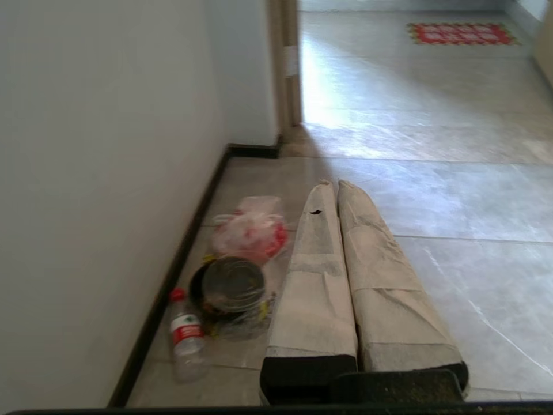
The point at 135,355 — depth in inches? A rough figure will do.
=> 31 inches.
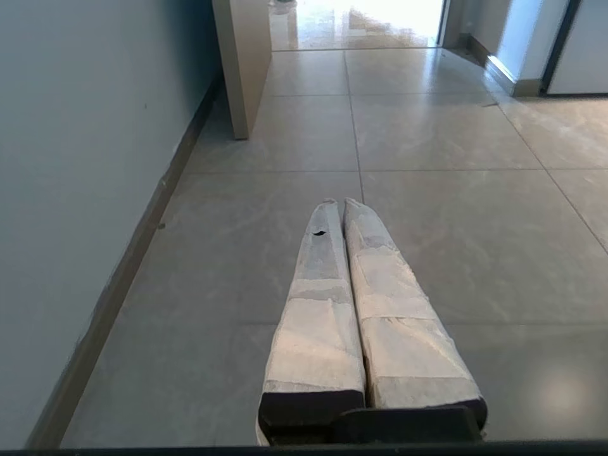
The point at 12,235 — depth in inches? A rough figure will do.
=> 24 inches.
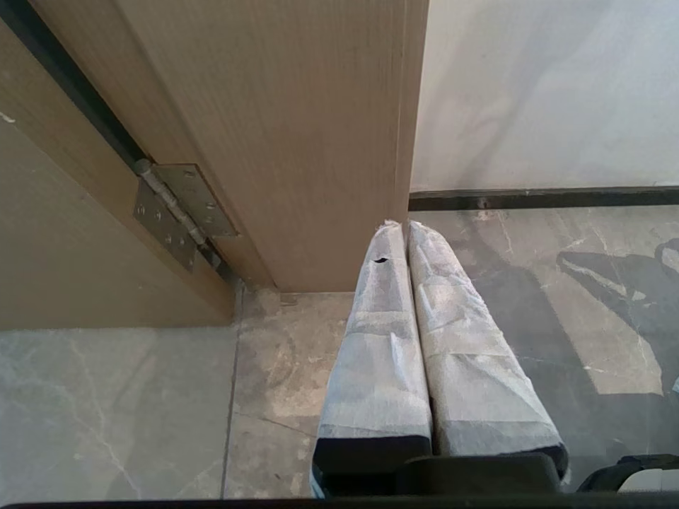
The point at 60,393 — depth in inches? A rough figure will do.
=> 27 inches.
